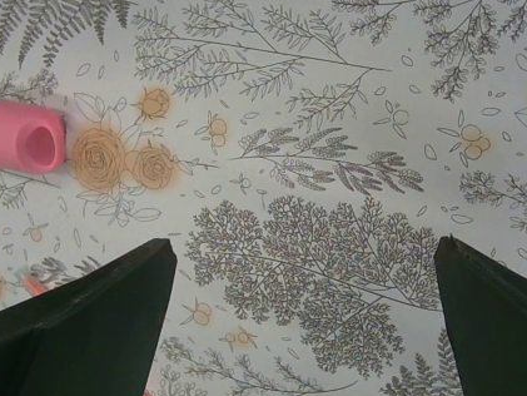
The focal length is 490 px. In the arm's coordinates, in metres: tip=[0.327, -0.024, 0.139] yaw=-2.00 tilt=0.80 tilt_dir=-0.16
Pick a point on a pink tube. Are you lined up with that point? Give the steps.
Pink tube: at (8, 130)
Spot straight below the gripper: (369, 195)
Offset right in the image ≈ -0.205 m
Offset up in the image ≈ 0.037 m
Image right, in the arm's axes = (cos(yaw), sin(yaw)) = (cos(-2.00), sin(-2.00)) = (-0.416, -0.909)
Image up, in the arm's axes = (-sin(yaw), cos(yaw)) = (0.909, -0.416)
Move = offset right × image right + offset up × image up = -0.205 × (-0.416, -0.909) + 0.037 × (0.909, -0.416) = (0.119, 0.171) m
Target = tip + move = (0.327, -0.024) + (0.119, 0.171) = (0.446, 0.147) m
Length of the move = √(0.119² + 0.171²) = 0.208 m
Lined up (within 0.02 m)? 0.208 ≥ 0.02, so no
